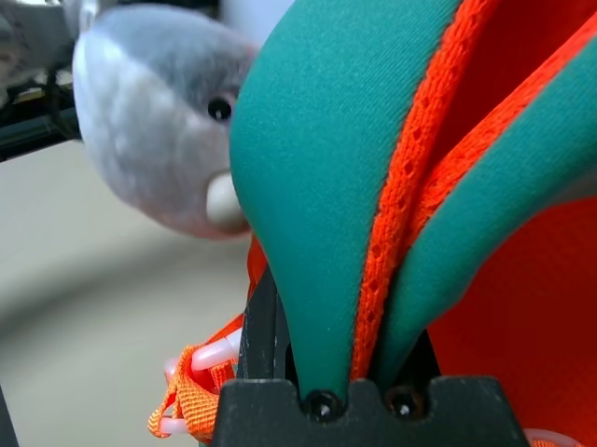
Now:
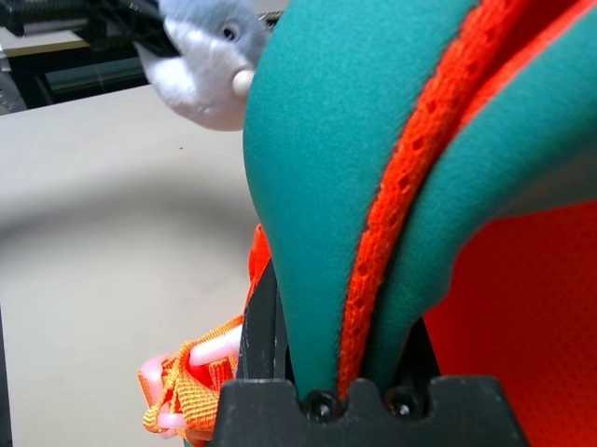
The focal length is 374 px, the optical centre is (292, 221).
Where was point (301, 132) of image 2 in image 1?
moved
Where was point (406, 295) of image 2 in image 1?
on the gripper
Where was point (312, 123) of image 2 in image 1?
moved
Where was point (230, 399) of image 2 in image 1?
on the gripper
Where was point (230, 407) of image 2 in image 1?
on the gripper
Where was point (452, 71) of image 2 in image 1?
moved
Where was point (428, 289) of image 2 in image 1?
on the gripper
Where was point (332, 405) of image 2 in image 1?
on the gripper
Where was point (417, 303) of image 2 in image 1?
on the gripper
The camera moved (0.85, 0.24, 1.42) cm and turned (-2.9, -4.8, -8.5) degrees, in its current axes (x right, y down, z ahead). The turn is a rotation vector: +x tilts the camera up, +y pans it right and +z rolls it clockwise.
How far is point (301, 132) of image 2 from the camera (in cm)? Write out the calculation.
In image 1: it moved, so can't triangulate
Estimated depth ≈ 6.3 cm
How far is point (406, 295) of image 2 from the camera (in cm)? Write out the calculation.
In image 1: it moves with the camera, so can't triangulate
Estimated depth ≈ 6.5 cm
